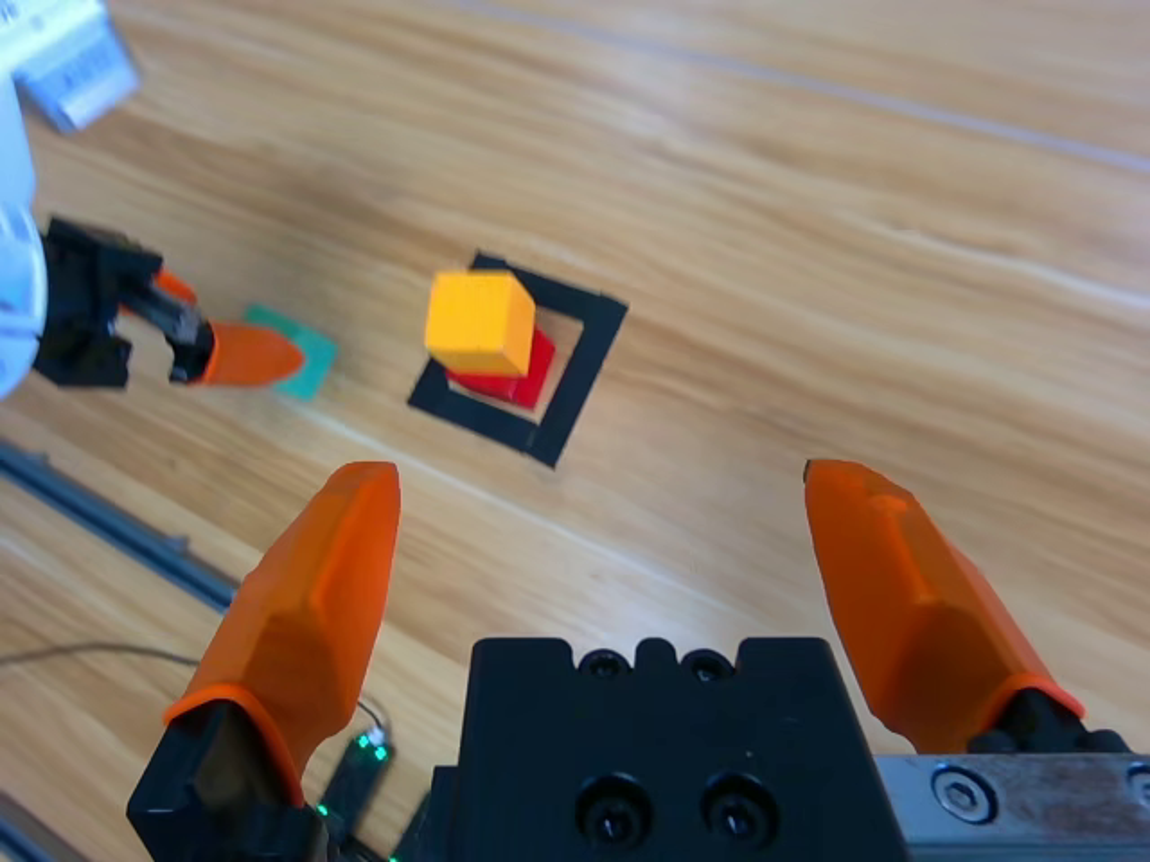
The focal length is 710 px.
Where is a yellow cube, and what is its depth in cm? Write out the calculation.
Position in the image: (480, 313)
Opposite edges: (428, 318), (532, 325)
Size in the image = sqrt((532 - 428)^2 + (325 - 318)^2) = 104 px
Real size: about 5.1 cm
Depth = focal length * real size / size in the image = 710 * 5.1 / 104 = 34.8 cm
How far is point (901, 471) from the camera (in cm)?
35.1
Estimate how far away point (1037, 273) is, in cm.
35.0
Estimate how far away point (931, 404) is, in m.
0.352
